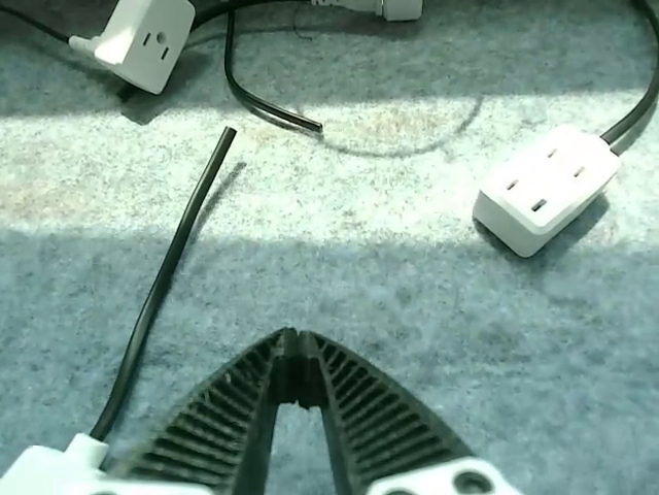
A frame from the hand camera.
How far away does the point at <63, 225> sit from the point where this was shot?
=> 208 mm
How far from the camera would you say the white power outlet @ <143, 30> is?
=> 218 mm
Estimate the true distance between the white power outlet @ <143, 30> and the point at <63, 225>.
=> 98 mm
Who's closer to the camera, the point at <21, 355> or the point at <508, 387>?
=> the point at <508, 387>
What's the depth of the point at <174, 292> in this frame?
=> 185 mm
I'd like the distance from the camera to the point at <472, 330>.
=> 164 mm
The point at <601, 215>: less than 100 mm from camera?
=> no
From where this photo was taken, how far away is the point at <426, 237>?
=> 185 mm
